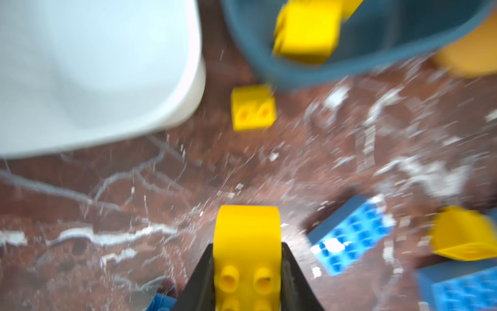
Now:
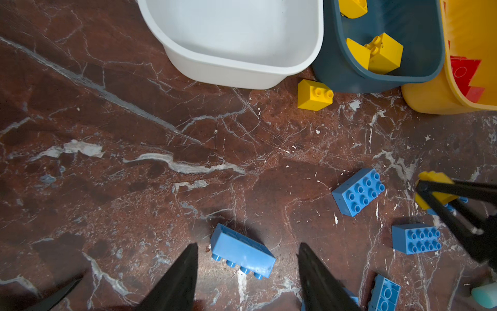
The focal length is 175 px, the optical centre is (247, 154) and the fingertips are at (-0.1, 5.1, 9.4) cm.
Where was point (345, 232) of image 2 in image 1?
[333, 285]
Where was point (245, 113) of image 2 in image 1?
[165, 157]
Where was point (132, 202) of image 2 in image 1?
[65, 282]
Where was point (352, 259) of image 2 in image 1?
out of view
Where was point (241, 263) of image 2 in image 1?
out of view
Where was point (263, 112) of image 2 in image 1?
[189, 149]
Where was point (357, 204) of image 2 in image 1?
[337, 258]
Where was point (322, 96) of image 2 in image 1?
[252, 116]
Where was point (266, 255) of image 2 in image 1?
out of view
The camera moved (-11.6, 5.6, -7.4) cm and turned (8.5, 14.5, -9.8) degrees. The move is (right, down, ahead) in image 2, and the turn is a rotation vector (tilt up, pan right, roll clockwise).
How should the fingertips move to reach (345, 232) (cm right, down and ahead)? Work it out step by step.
Same point in image 1: (333, 285)
Lens distortion: small
Corrected for the turn = (333, 285) rotated by (-8.5, -14.5, 9.8) degrees = (265, 328)
Disparity in y = 328 - 232 = 96 px
Pixels from centre = 328 - 154 = 174 px
Depth = (focal length * move down - pixels from centre * move ahead) / disparity = (175 * 5.6 - 174 * (-7.4)) / 96 = (980 - (-1287.6)) / 96 = 2267.6 / 96 = 23.6 cm
Right of the camera ≈ 13.3 cm
Down from the camera ≈ 9.8 cm
Offset = (right, down, depth) - fingertips = (13.3, 9.8, 23.6) - (-0.1, 5.1, 9.4) = (13.4, 4.7, 14.2) cm
Would closing now pinch that exact spot? no
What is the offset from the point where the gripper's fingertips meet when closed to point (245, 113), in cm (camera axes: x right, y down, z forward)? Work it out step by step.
Same point in image 1: (165, 157)
Lens distortion: small
Corrected for the turn = (165, 157) rotated by (-8.5, -14.5, 9.8) degrees = (100, 165)
Disparity in x = 100 - 245 = -145 px
Pixels from centre = 100 - 247 = -147 px
Depth = (focal length * move right - pixels from centre * move ahead) / disparity = (175 * (-11.6) - (-147) * (-7.4)) / (-145) = (-2030 - 1087.8) / (-145) = -3117.8 / (-145) = 21.5 cm
Right of the camera ≈ -0.2 cm
Down from the camera ≈ -4.8 cm
Offset = (right, down, depth) - fingertips = (-0.2, -4.8, 21.5) - (-0.1, 5.1, 9.4) = (-0.1, -9.9, 12.1) cm
Would closing now pinch that exact spot? no
